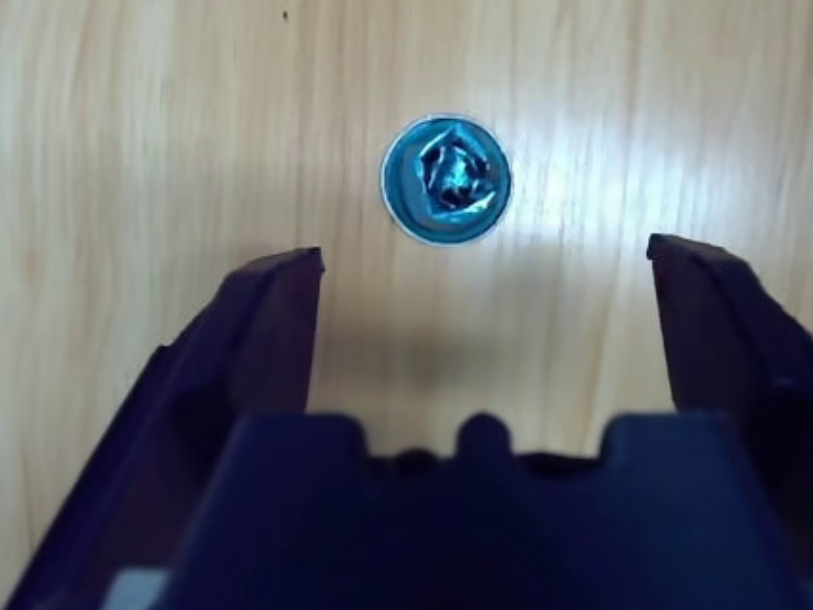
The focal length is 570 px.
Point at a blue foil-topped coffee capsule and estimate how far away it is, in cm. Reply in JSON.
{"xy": [446, 173], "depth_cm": 13.6}
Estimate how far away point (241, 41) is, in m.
0.151
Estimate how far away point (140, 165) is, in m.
0.152
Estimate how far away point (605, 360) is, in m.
0.170
